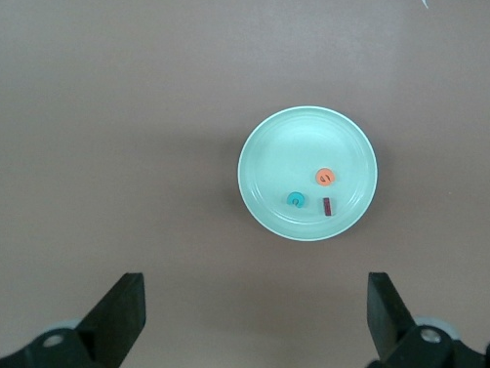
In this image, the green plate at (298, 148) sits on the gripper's right.
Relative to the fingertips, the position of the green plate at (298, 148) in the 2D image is higher.
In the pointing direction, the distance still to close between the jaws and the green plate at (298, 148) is 38.8 centimeters.
